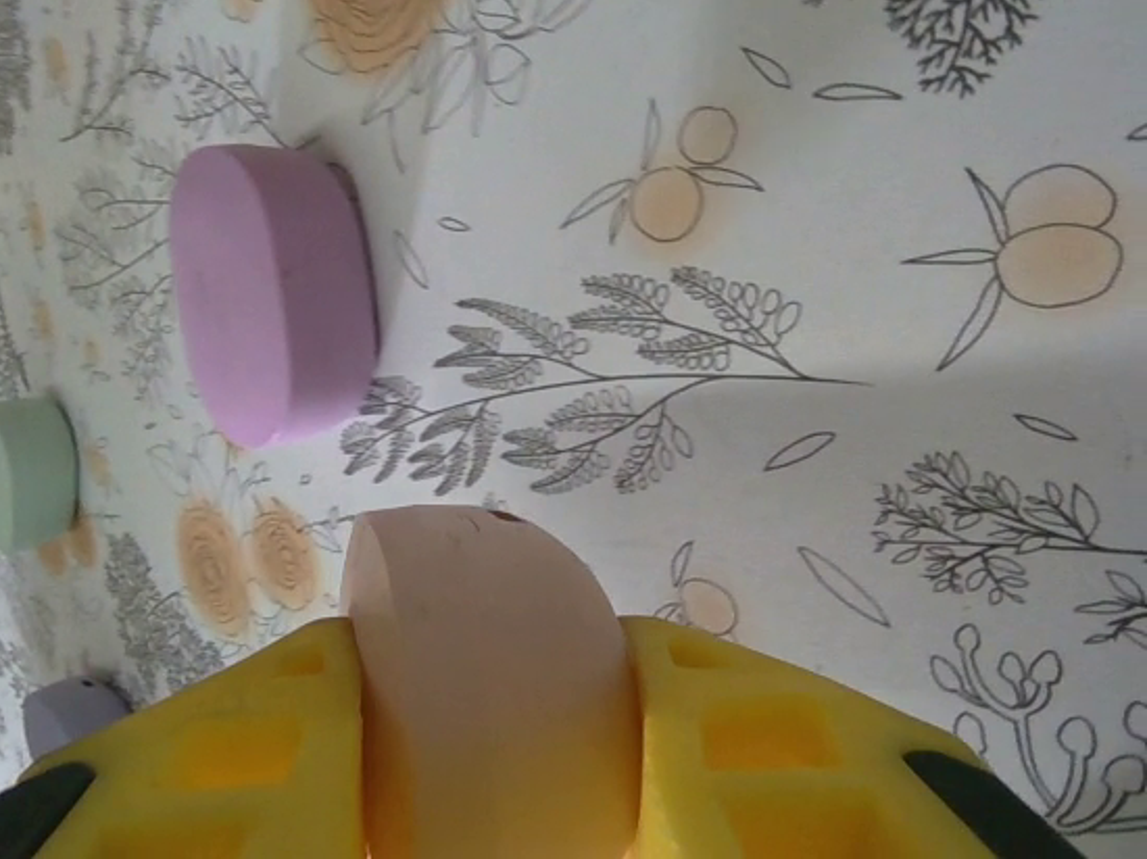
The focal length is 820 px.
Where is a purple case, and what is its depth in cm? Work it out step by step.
Pixel: (276, 297)
Edges: (252, 147), (298, 436)
Size in the image = √((298 − 252)² + (436 − 147)²) = 293 px
Physical size ≈ 5.5 cm
Depth = focal length × physical size ÷ size in the image = 820 × 5.5 ÷ 293 = 15.4 cm
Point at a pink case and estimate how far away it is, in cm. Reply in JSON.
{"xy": [484, 682], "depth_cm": 8.0}
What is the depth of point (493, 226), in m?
0.139
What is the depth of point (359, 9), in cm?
15.3
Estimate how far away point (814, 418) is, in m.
0.106
